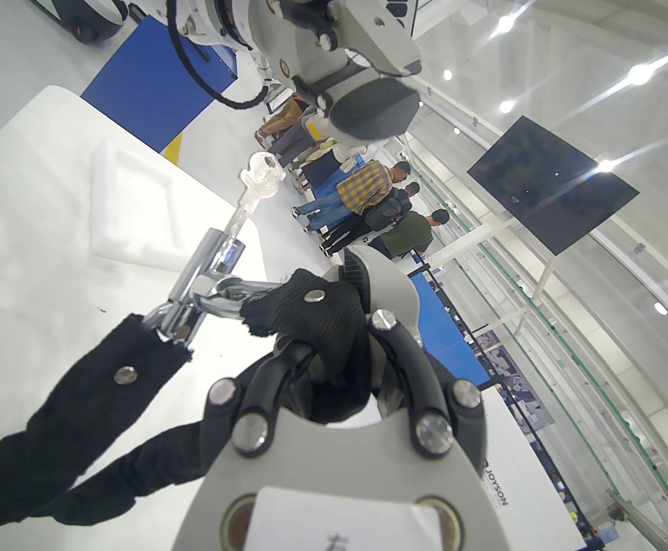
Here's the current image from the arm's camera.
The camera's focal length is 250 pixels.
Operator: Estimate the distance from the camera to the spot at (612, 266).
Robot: 320 centimeters
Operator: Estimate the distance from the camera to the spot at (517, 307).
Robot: 425 centimeters
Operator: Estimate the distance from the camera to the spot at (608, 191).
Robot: 218 centimeters
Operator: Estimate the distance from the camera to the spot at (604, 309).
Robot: 343 centimeters
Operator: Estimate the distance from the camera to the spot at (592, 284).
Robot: 351 centimeters
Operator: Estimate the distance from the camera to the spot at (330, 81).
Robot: 16 centimeters
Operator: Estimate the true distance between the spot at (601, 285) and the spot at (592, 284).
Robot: 13 centimeters
